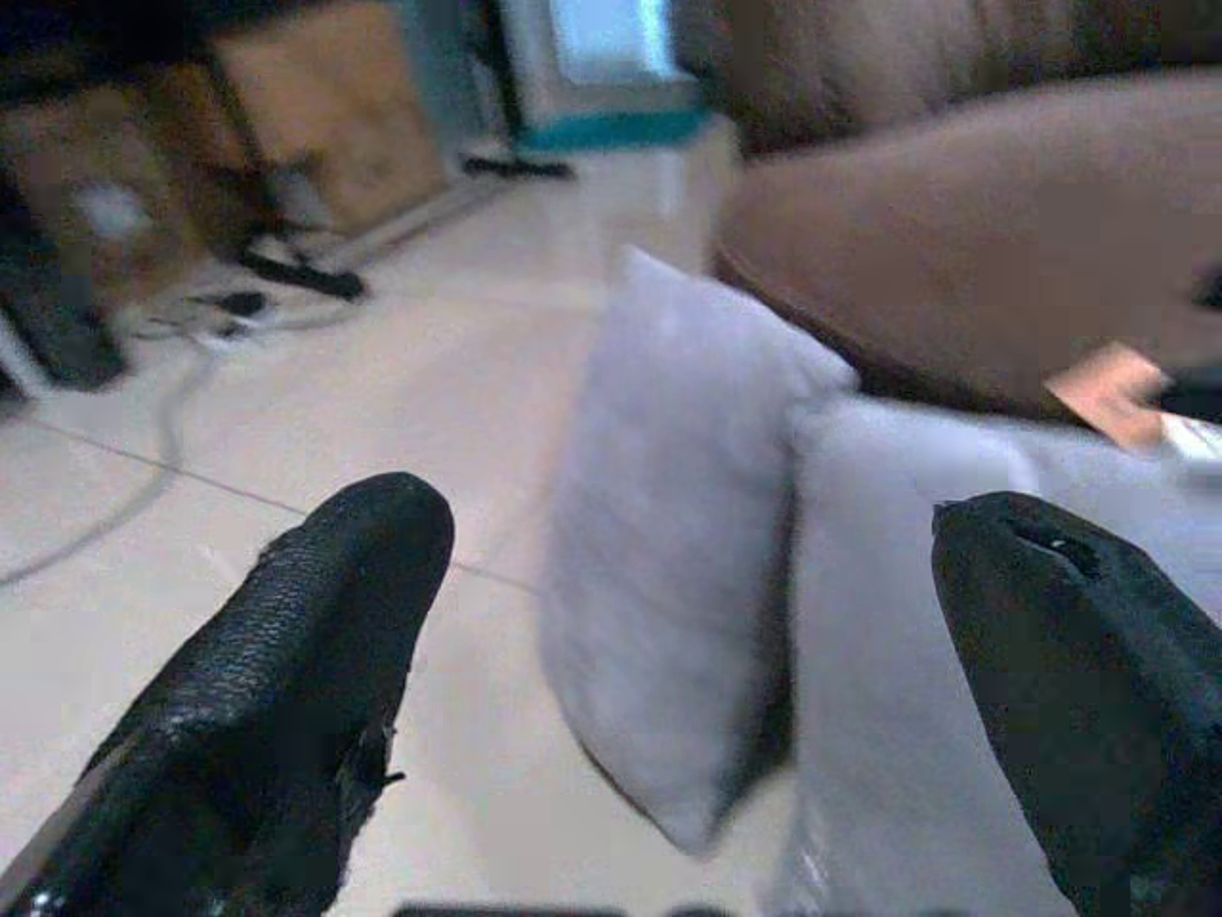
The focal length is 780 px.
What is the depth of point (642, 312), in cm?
54.0
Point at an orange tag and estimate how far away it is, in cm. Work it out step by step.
Pixel: (1110, 390)
Opposite edges: (1079, 363), (1162, 422)
Size in the image = sqrt((1162 - 1079)**2 + (422 - 363)**2) = 102 px
True size ~ 4.7 cm
Distance from the camera = focal length * true size / size in the image = 780 * 4.7 / 102 = 35.9 cm
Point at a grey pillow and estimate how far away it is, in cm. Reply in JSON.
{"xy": [663, 616], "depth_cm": 51.0}
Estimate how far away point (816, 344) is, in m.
0.43
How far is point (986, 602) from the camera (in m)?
0.09
